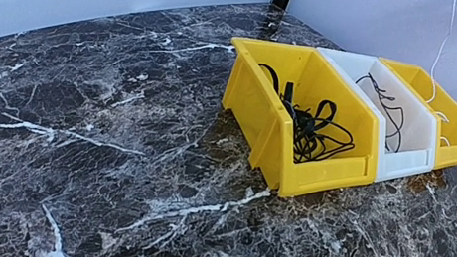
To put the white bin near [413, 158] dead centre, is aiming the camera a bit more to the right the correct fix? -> yes
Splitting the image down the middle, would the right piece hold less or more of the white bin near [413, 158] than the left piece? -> more
